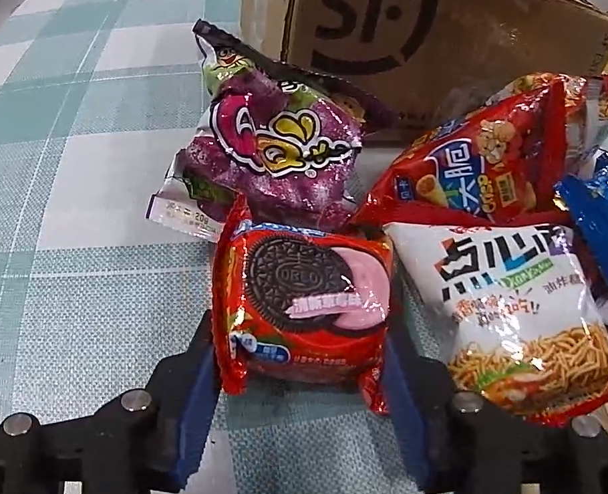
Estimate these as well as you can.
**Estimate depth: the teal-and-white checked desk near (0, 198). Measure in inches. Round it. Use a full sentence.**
From where the picture was taken, the teal-and-white checked desk near (0, 198) is about 8 inches away.

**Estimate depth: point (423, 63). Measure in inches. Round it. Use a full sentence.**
From where the picture was taken, point (423, 63) is about 8 inches away.

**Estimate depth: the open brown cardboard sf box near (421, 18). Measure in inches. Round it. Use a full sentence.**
From where the picture was taken, the open brown cardboard sf box near (421, 18) is about 7 inches away.

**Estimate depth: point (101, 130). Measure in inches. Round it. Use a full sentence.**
From where the picture was taken, point (101, 130) is about 9 inches away.

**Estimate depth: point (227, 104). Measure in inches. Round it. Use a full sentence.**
From where the picture was taken, point (227, 104) is about 6 inches away.

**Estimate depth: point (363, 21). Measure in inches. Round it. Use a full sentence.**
From where the picture was taken, point (363, 21) is about 7 inches away.

